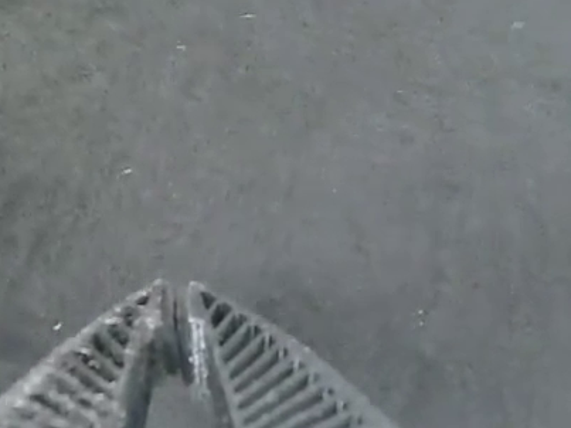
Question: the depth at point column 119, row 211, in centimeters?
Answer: Approximately 16.7 centimeters.

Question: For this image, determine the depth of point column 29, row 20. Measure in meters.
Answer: Its depth is about 0.179 meters.

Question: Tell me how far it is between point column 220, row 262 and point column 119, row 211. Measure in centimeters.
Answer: Roughly 3.0 centimeters.

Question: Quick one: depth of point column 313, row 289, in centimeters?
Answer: The depth is 17.5 centimeters.

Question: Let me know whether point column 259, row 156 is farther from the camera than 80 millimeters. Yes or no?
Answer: Yes

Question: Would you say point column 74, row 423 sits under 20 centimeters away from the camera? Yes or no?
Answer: Yes

